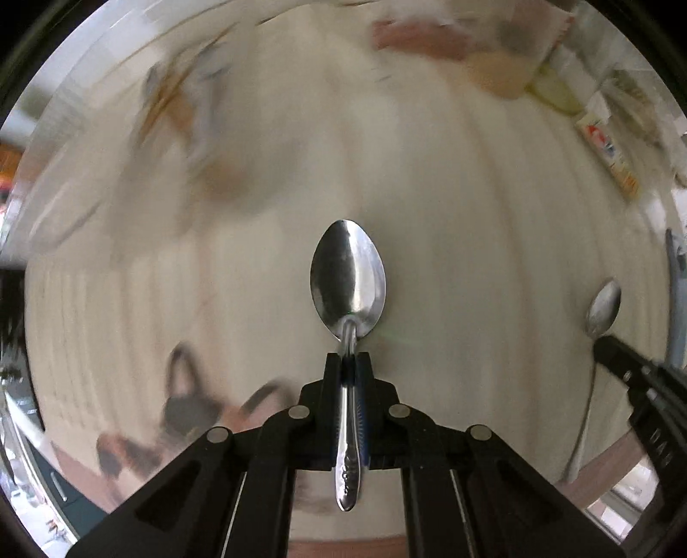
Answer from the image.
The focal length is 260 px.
Measured from the camera, is the pale striped table at x=472, y=241 farther than the surface at x=377, y=393? True or false?
Answer: True.
Measured from the camera, is the surface at x=213, y=446 farther than the cat-print mat at x=185, y=412? True or false?
Answer: False.
What distance separates the surface at x=236, y=190 from the camera? In centimeters, please.
Answer: 13.4
Would you say the oval steel spoon at x=348, y=277 lies more than 20 centimetres from where the camera is? True or false?
Answer: False.
The surface at x=181, y=117 is less than 11 centimetres from camera, true? True or false?
Answer: False.
